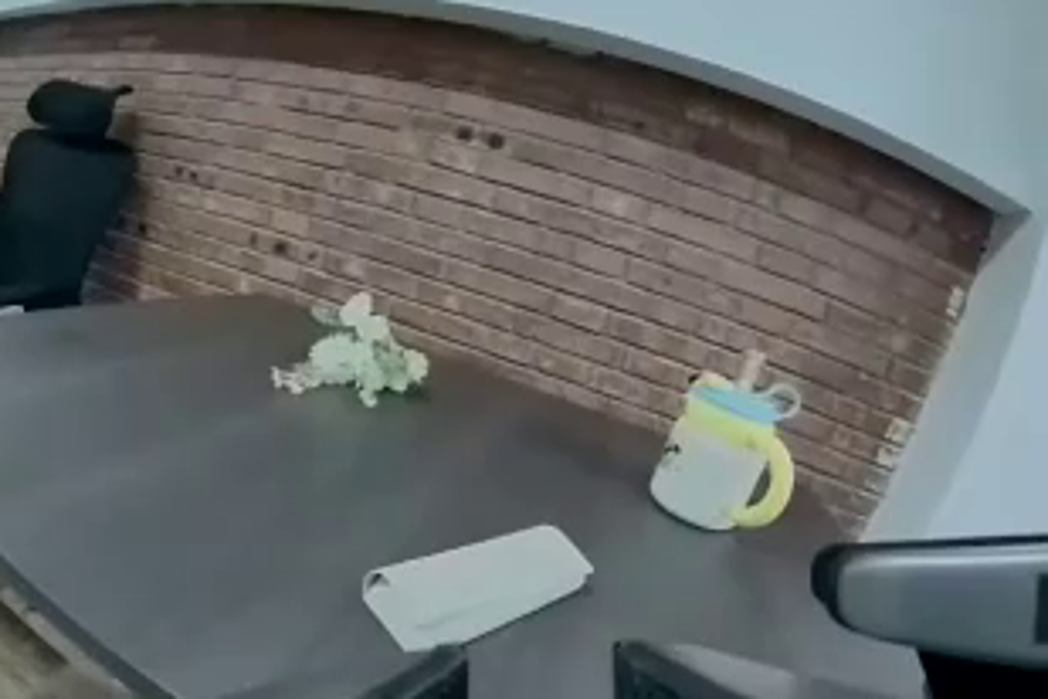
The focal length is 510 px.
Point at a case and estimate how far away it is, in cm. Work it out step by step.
Location: (476, 581)
Opposite edges: (467, 543), (491, 632)
Size in the image = √((491 − 467)² + (632 − 543)²) = 92 px
Actual size ≈ 6.2 cm
Distance = focal length × actual size / size in the image = 510 × 6.2 / 92 = 34.4 cm
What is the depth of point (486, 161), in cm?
101.0
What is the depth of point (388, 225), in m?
1.072
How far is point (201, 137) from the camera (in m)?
1.097
